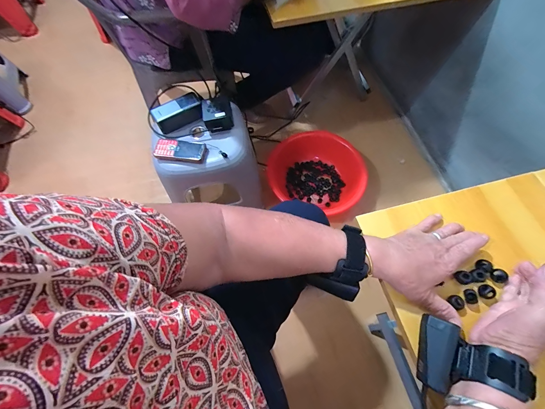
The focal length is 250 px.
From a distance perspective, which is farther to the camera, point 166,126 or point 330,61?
point 330,61

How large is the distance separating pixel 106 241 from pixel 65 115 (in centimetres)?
123.9

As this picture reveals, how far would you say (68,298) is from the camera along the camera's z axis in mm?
122

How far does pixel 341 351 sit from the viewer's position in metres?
0.690

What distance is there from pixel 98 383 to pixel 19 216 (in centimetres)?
9.2

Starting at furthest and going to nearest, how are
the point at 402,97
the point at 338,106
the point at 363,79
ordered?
the point at 338,106 > the point at 402,97 > the point at 363,79

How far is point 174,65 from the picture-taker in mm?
787

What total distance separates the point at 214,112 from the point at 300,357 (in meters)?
0.707

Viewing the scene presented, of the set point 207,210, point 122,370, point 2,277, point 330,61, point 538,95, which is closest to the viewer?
point 2,277

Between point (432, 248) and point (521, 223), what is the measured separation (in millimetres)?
157

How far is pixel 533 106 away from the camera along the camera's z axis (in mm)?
646

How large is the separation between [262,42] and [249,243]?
723 millimetres

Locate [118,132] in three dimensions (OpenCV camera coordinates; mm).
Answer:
(-655, -306, 1063)

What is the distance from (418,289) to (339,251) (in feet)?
0.338

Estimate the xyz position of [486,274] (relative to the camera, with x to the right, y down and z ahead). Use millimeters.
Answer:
(269, 87, 314)

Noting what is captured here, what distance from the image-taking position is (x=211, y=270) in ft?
0.856

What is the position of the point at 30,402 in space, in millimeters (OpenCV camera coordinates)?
(-93, 76, 96)

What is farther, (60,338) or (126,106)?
(126,106)

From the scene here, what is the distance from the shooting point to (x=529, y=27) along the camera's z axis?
59.2 cm

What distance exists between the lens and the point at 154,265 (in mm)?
178

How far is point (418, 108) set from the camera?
0.963m

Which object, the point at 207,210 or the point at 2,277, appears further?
the point at 207,210

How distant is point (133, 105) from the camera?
1082 millimetres
